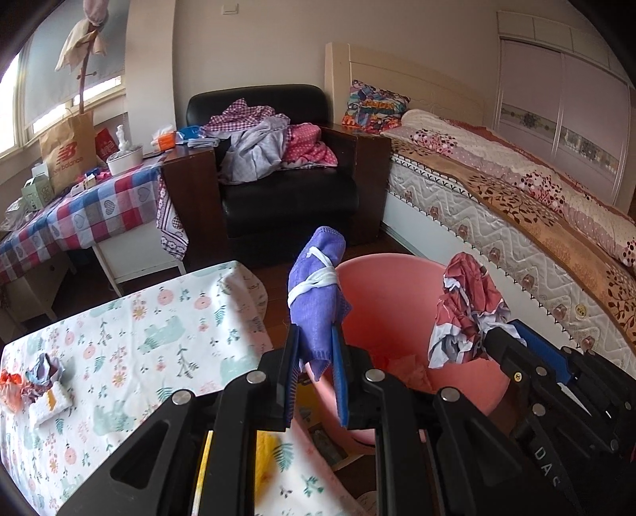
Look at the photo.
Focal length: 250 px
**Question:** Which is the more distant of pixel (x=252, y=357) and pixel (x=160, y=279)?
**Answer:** That's pixel (x=160, y=279).

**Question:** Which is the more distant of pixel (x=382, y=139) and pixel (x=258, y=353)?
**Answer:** That's pixel (x=382, y=139).

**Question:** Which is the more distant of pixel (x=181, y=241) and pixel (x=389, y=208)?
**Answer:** That's pixel (x=389, y=208).

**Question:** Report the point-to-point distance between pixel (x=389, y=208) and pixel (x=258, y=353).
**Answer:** Around 106.3 cm.

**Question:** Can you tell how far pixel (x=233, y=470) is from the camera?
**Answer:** Around 4.0 cm.

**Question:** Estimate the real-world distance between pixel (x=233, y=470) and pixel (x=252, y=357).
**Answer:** Straight line: 18.5 cm.

